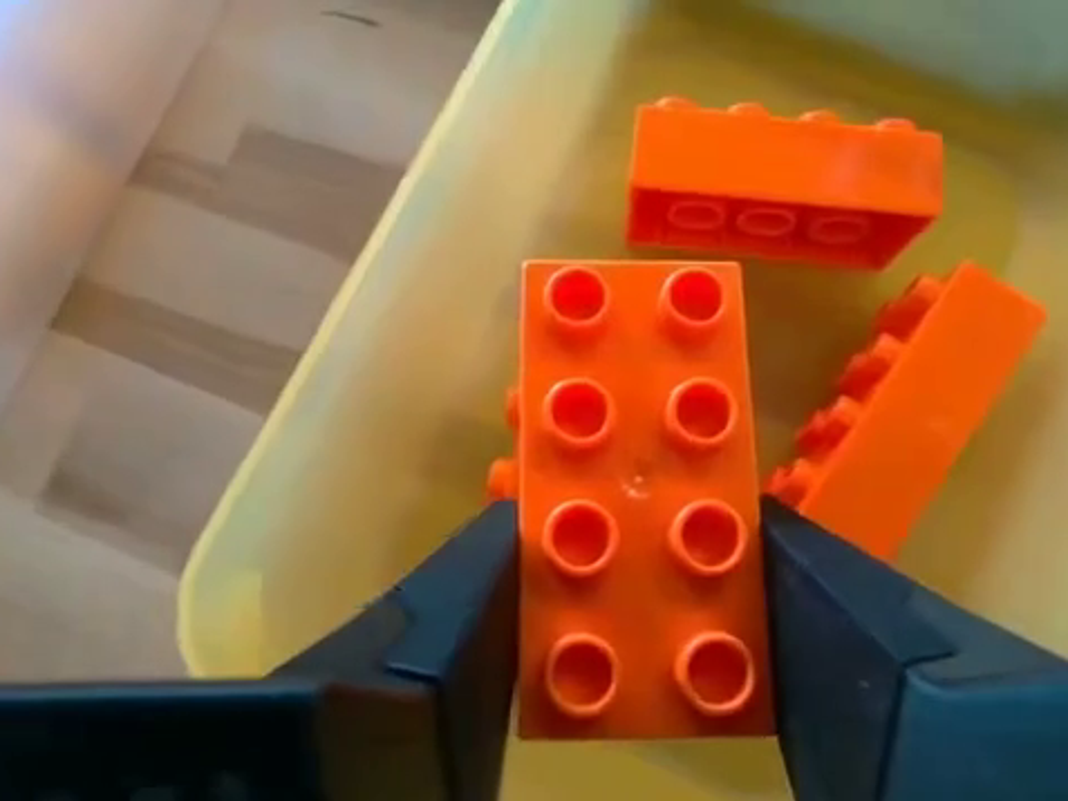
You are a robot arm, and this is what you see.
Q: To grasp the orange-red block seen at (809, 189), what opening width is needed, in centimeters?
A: 3.2 cm
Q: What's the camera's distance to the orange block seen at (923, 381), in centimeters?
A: 13.2 cm
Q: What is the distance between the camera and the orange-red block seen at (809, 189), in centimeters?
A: 15.1 cm
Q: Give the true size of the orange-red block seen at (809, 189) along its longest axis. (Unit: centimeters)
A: 6.4 cm
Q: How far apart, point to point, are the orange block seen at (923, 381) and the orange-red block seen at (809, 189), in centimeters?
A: 4.8 cm
